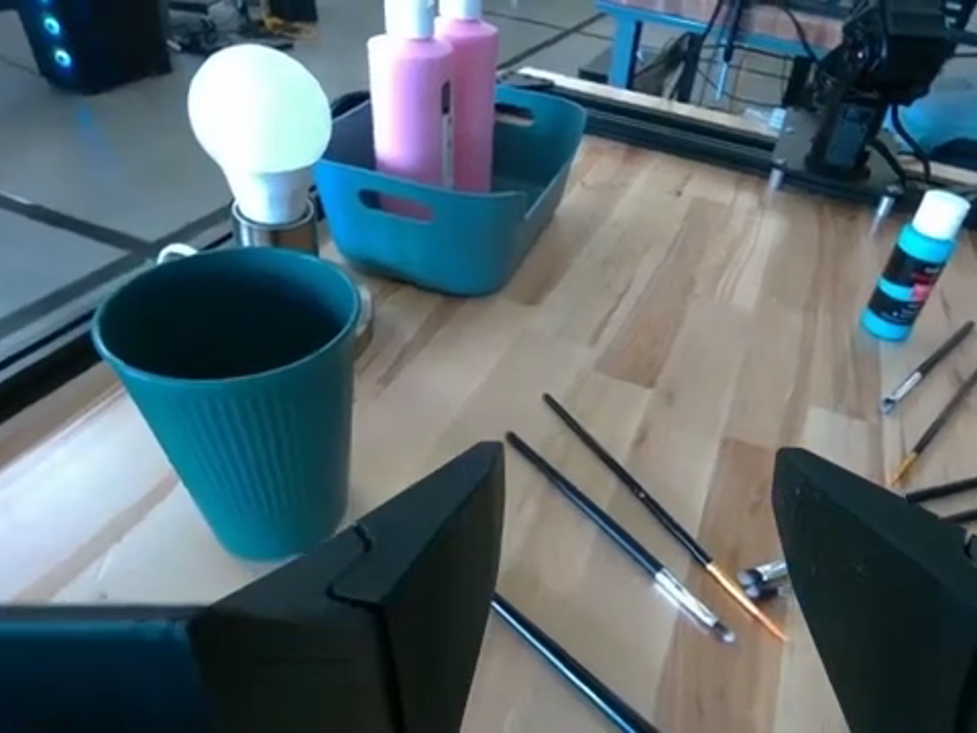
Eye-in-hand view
If the camera faces along -z, as in OpenGL, which would have the smaller z coordinate, the blue paint bottle near (927, 241) or the dark teal cup?
1: the dark teal cup 2: the blue paint bottle
Answer: 2: the blue paint bottle
After a horizontal flip of this frame, like a selfie preview, where would the dark teal cup appear: left or right?
1: left 2: right
Answer: 2: right
If you slide a sheet of paper down over the printed photo from its top edge, which of the blue paint bottle near (927, 241) or the light bulb gets hidden first?
1: the blue paint bottle 2: the light bulb
Answer: 2: the light bulb
To get the light bulb out of the picture by the longest sideways route, do I slide it right or left?
1: right 2: left
Answer: 1: right
If a spotlight crossed the photo starting at the right edge, would it light the dark teal cup after or before lighting the centre?
1: after 2: before
Answer: 1: after
If this image were rotated 180 degrees, on which side of the blue paint bottle near (927, 241) would the light bulb be, right or left?
1: left 2: right
Answer: 2: right
